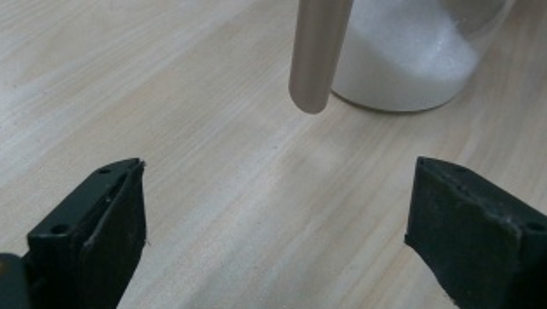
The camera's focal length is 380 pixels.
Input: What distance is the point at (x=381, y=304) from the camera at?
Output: 129 mm
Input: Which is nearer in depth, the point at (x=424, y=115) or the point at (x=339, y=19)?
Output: the point at (x=339, y=19)
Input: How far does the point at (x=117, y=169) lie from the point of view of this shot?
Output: 87 mm
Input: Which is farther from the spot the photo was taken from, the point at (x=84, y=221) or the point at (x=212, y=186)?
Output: the point at (x=212, y=186)
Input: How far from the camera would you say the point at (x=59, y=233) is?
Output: 62 mm
